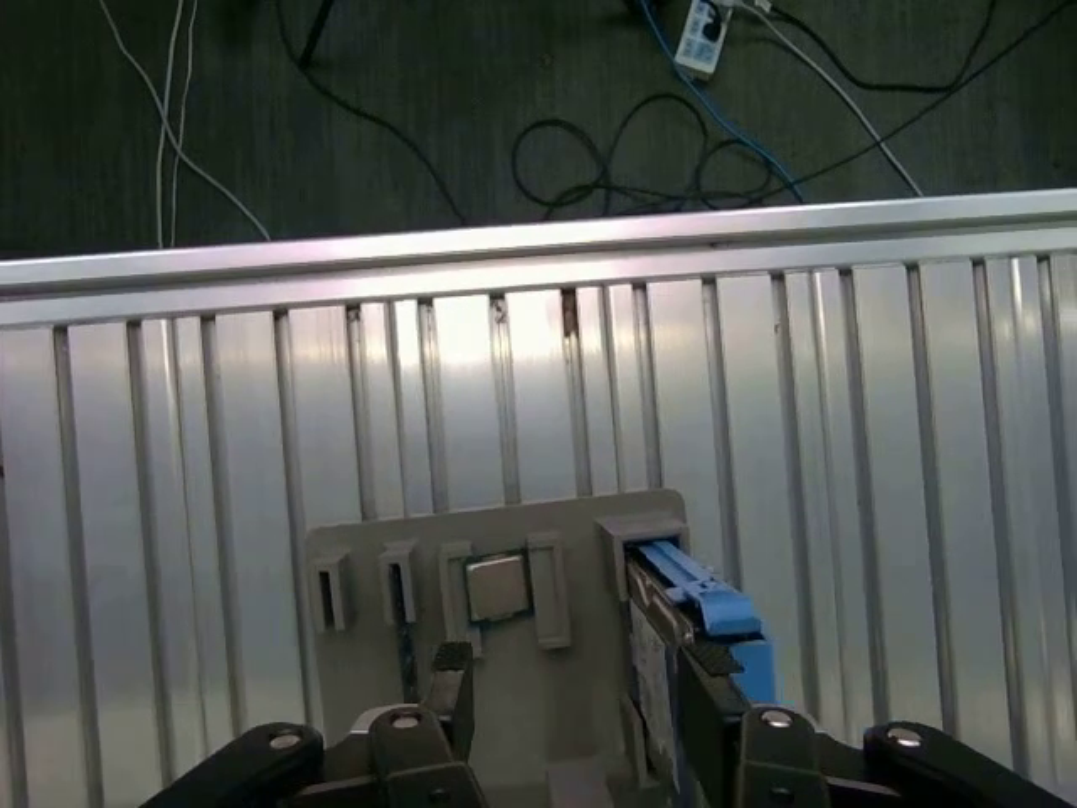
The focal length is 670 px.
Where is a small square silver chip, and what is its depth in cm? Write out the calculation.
Position in the image: (495, 588)
Edges: (493, 557), (501, 620)
Size in pixels = sqrt((501 - 493)**2 + (620 - 557)**2) = 64 px
Physical size ~ 3.4 cm
Depth = focal length * physical size / size in pixels = 670 * 3.4 / 64 = 35.6 cm
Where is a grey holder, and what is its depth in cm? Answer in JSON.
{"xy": [581, 524], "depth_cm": 36.4}
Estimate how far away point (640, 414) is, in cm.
37.4
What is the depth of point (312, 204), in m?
1.20
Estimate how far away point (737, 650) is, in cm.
21.3
